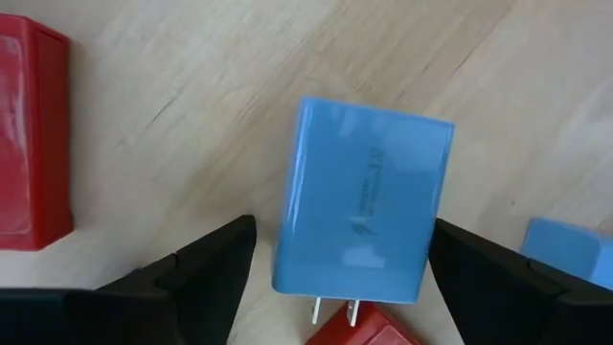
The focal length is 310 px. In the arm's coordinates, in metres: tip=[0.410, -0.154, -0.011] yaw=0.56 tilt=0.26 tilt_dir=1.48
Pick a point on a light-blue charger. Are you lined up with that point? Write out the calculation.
Light-blue charger: pixel (362, 211)
Where the gripper would land: (337, 229)
Offset right in the picture ≈ 0.001 m
Offset up in the picture ≈ 0.013 m
Picture right, in the arm's axes = (cos(yaw), sin(yaw)) = (cos(0.56), sin(0.56)) = (0.847, 0.531)
Picture up, in the arm's axes = (-sin(yaw), cos(yaw)) = (-0.531, 0.847)
Move = offset right × picture right + offset up × picture up = 0.001 × (0.847, 0.531) + 0.013 × (-0.531, 0.847) = (-0.006, 0.012) m
New position = tip + move = (0.410, -0.154) + (-0.006, 0.012) = (0.404, -0.142) m
Length of the move = √((-0.006)² + 0.012²) = 0.013 m
Lined up (within 0.02 m)? 0.013 < 0.02, so yes
